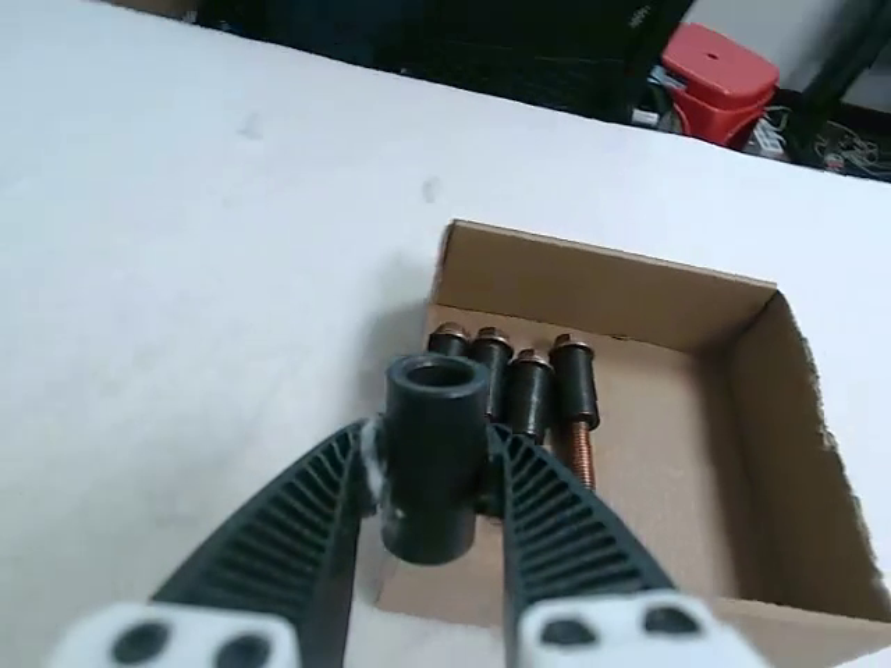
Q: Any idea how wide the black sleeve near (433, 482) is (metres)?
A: 0.022m.
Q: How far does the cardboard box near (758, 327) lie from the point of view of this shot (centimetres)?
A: 29.9cm.
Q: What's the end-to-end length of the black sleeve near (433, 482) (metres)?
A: 0.043m.
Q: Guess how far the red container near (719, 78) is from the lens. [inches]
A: 52.0in.
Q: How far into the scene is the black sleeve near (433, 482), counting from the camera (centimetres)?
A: 12.0cm.
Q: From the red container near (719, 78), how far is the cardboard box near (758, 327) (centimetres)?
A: 122.0cm.
